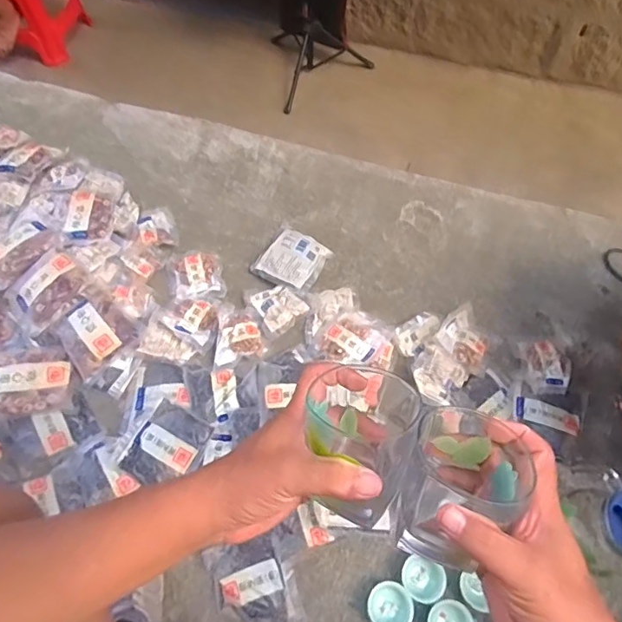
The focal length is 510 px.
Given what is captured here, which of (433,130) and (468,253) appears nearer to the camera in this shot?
(468,253)

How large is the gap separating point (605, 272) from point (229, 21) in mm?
1841

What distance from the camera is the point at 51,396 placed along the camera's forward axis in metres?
0.899

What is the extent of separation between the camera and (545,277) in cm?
104.4

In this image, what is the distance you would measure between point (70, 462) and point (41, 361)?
7.73 inches

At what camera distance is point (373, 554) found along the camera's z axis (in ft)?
2.705

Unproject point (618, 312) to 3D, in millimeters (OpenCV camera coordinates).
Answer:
(614, 3, 1017)

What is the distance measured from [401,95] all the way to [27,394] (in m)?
1.664

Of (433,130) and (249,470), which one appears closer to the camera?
(249,470)

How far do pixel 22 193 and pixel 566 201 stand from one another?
1.620m

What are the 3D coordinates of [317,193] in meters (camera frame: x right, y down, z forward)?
(0.014, -0.271, 1.153)

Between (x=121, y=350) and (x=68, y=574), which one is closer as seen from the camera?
(x=68, y=574)

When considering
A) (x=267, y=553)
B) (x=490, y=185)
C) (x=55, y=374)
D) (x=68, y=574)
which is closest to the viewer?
(x=68, y=574)

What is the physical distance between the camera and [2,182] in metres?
1.109

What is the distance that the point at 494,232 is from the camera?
1097mm

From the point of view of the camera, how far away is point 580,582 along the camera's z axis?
31.2 centimetres

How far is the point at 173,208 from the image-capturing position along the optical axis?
112.9 centimetres

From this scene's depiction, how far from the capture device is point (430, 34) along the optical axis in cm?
198.2

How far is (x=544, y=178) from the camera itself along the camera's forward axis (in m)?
1.749

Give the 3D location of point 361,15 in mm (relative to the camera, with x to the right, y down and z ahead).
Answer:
(202, -1191, 1995)

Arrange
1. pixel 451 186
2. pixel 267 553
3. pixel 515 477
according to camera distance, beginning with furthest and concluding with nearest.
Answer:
pixel 451 186, pixel 267 553, pixel 515 477

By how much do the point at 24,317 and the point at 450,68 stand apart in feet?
6.019

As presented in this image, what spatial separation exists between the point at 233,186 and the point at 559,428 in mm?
833
